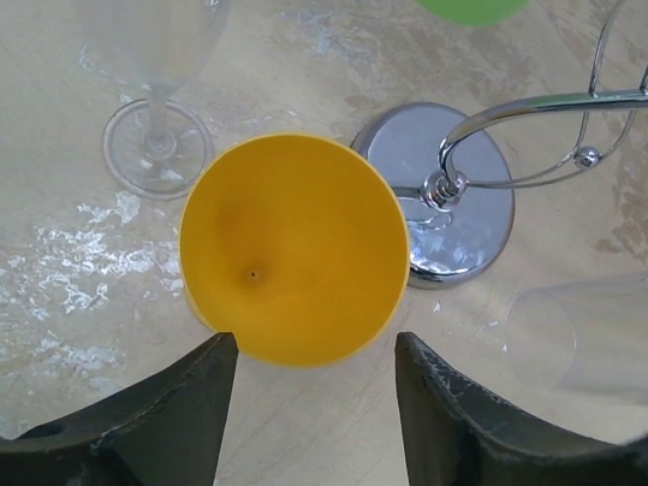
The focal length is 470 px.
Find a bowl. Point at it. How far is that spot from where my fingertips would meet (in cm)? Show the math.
Where the fingertips would meet: pixel (314, 344), depth ~ 14.8 cm
Bowl: pixel (295, 237), depth ~ 20.1 cm
Ahead = object depth - fingertip depth = 20.1 - 14.8 = 5.3 cm
Right of the fingertips ~ -1.1 cm
Down from the fingertips ~ -3.7 cm
Distance = sqrt(ahead**2 + right**2 + down**2) = sqrt(5.3**2 + (-1.1)**2 + (-3.7)**2) = 6.6 cm
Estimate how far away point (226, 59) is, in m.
0.33
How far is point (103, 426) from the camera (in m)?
0.08
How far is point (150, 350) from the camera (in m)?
0.29
